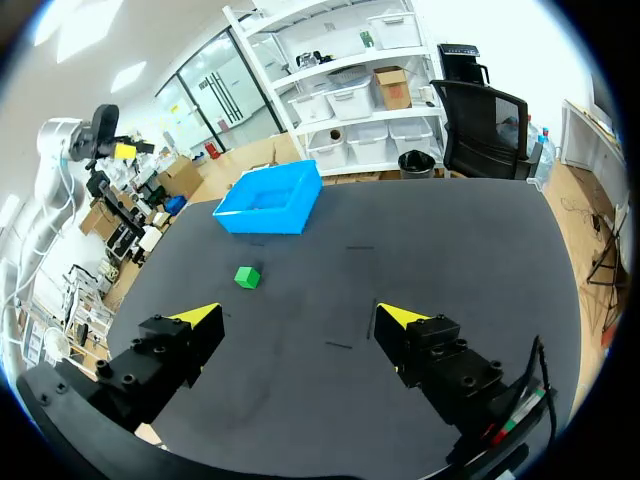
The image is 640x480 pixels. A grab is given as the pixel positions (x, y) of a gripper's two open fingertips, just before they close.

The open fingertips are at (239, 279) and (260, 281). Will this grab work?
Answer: Yes

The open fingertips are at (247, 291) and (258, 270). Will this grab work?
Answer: Yes

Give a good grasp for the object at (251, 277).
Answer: [[245, 299], [248, 264]]

